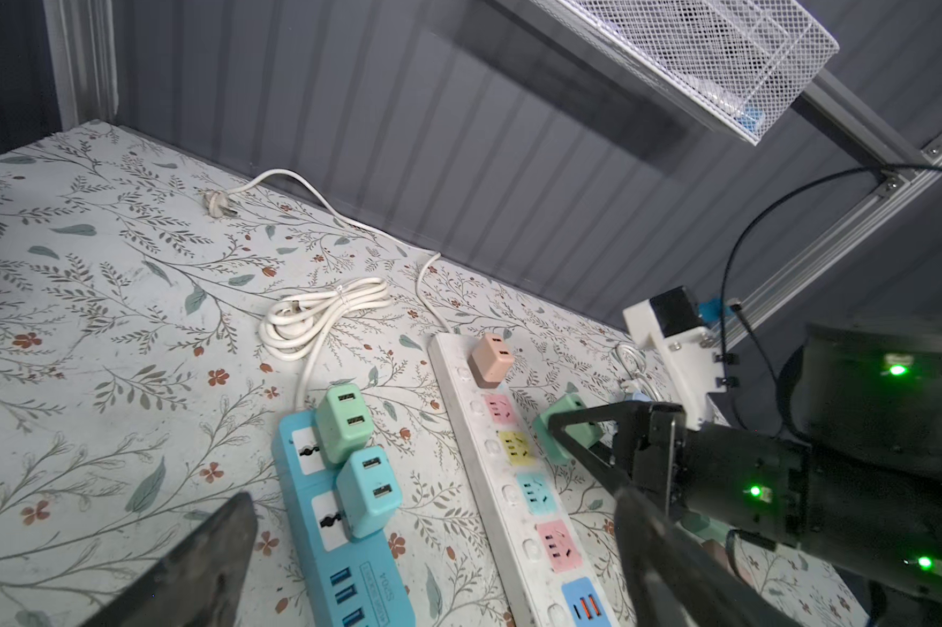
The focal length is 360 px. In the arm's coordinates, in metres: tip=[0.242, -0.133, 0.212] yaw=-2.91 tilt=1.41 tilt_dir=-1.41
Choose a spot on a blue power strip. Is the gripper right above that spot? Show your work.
Blue power strip: at (343, 568)
Where the gripper would land: below the image
Gap right in the image ≈ 0.018 m
Gap up in the image ≈ 0.047 m
Image right, in the arm's axes = (cos(yaw), sin(yaw)) = (cos(-2.91), sin(-2.91)) = (-0.973, -0.230)
Image up, in the arm's axes = (-sin(yaw), cos(yaw)) = (0.230, -0.973)
Move = gap right · image right + gap up · image up = 0.018 · (-0.973, -0.230) + 0.047 · (0.230, -0.973) = (-0.007, -0.050) m
Target = tip + move = (0.242, -0.133) + (-0.007, -0.050) = (0.235, -0.183) m
Distance to move = √((-0.007)² + (-0.050)²) = 0.050 m
Lined up (within 0.02 m)? 0.050 ≥ 0.02, so no
